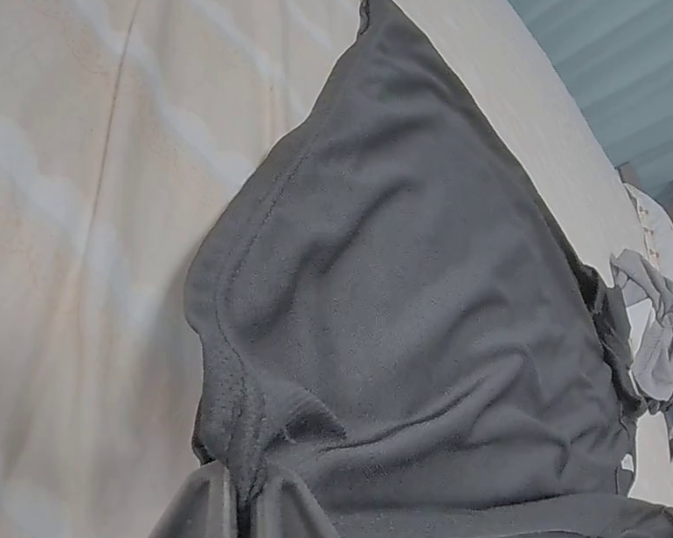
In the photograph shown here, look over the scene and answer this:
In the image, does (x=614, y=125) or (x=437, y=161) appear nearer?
(x=437, y=161)

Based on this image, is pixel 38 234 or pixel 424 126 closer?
pixel 38 234

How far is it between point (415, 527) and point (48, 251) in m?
0.188

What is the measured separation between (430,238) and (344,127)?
83 mm

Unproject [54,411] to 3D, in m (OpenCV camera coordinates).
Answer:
(-0.079, 0.043, 0.110)

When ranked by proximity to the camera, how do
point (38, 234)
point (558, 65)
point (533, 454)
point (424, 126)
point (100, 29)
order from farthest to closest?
point (558, 65) → point (424, 126) → point (533, 454) → point (100, 29) → point (38, 234)

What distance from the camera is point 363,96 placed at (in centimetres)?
26.9

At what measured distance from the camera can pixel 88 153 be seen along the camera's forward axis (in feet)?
0.454

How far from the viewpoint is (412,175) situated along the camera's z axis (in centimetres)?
27.9

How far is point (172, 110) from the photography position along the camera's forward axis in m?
0.172

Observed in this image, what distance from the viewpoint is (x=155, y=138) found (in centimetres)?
16.1

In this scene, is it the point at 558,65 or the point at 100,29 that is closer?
the point at 100,29

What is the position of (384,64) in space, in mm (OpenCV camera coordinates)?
(37, -142, 302)

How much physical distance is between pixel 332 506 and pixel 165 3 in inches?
9.18

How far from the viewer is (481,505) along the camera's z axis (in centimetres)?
23.2

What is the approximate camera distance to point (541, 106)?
767mm

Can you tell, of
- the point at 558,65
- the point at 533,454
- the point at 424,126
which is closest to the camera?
the point at 533,454

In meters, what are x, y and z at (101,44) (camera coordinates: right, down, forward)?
(-0.092, -0.091, 0.153)

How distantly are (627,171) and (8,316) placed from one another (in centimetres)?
217.5

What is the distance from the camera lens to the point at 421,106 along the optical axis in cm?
32.5

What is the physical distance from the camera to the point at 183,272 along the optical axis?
0.155 m

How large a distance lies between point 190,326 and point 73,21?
0.431ft
